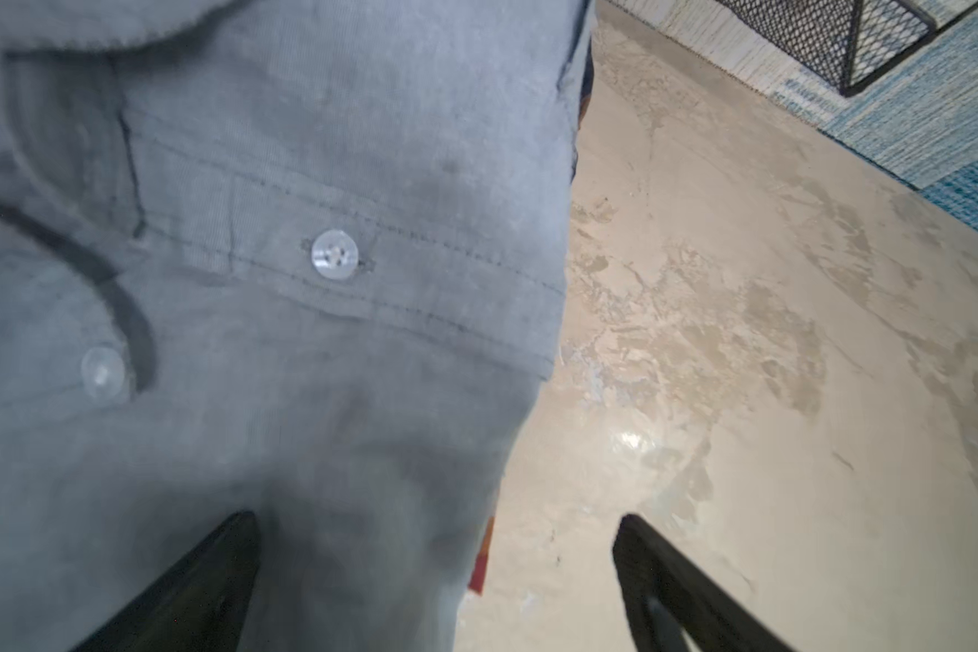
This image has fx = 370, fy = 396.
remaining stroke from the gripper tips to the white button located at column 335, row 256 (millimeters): 41
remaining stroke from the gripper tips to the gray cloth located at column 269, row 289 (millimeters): 34
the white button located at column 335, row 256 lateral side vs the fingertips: left
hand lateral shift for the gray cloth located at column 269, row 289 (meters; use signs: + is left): +0.044
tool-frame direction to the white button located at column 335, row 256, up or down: up
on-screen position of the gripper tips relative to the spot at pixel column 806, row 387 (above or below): below
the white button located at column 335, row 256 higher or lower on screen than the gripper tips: higher
